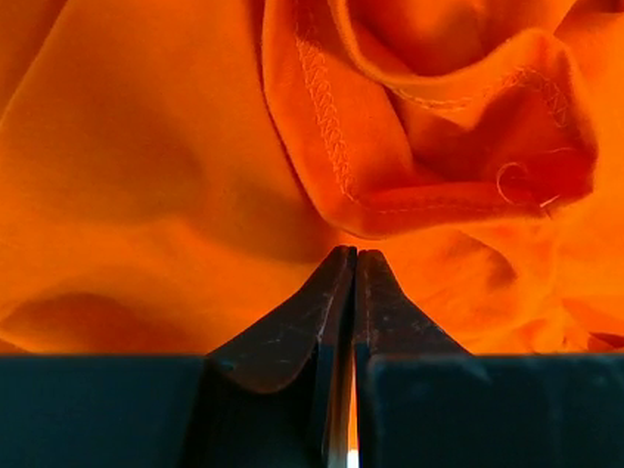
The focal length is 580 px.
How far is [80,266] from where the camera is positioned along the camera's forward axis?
0.145 meters

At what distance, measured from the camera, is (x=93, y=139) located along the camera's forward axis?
0.135 metres

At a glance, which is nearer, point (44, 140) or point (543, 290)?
point (44, 140)

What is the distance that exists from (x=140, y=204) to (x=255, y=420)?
10.2cm

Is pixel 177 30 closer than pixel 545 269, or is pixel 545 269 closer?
pixel 177 30

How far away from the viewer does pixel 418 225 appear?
0.140m

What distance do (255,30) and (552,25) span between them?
0.071 meters

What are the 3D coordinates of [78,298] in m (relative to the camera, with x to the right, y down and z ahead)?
(-0.057, 0.016, 0.151)

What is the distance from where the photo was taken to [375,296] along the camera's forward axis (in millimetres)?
106

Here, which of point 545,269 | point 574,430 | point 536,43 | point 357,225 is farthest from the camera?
point 545,269

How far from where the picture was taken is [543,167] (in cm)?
13.7

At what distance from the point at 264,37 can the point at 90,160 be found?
0.158 ft

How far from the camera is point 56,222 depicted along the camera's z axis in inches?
5.40

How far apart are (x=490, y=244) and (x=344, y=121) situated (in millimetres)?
53

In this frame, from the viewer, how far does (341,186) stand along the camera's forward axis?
0.146m

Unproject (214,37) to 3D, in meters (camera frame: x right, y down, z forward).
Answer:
(-0.022, -0.045, 0.132)

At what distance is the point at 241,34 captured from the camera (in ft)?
0.433

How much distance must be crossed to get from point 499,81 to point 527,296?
69mm

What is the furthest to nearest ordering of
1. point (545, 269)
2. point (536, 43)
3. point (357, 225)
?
point (545, 269) > point (357, 225) > point (536, 43)

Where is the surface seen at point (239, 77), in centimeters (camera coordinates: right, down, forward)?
(-1.7, -3.7, 13.6)

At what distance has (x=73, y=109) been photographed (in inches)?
5.22

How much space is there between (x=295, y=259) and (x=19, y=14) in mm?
85
